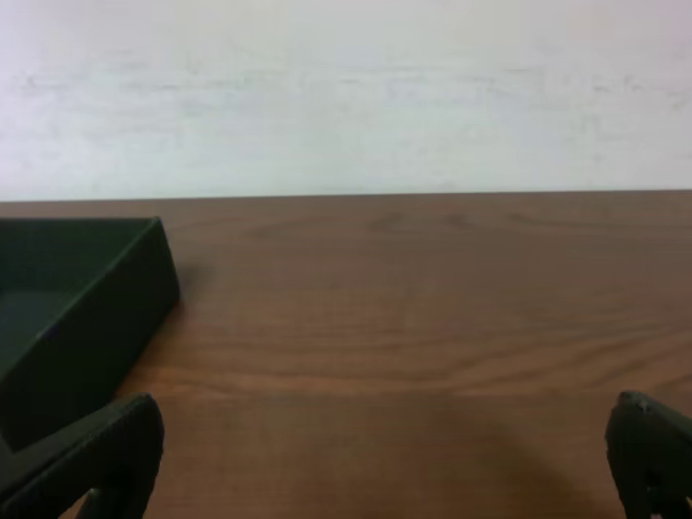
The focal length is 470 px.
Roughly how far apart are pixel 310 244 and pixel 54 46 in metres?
0.383

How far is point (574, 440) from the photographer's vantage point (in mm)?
277

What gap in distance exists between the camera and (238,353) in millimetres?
366

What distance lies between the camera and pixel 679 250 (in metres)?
0.461

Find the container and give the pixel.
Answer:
(38, 325)

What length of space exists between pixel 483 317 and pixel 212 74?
16.78 inches

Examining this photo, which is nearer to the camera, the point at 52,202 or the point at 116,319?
the point at 116,319

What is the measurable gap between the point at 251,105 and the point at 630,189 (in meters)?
0.514

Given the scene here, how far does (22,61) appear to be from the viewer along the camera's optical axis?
0.572 metres

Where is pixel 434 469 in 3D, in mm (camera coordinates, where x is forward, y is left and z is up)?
(268, -52, -122)

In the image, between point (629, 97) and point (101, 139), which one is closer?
point (629, 97)

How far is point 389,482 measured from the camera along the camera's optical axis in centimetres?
26.4

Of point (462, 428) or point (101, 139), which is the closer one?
point (462, 428)

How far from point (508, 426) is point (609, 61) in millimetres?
471

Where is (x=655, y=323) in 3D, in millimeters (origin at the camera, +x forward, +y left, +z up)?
(365, -254, -53)

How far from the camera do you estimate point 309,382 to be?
1.099 ft

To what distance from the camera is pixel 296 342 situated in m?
0.373

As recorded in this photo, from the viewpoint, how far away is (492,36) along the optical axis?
1.735 ft
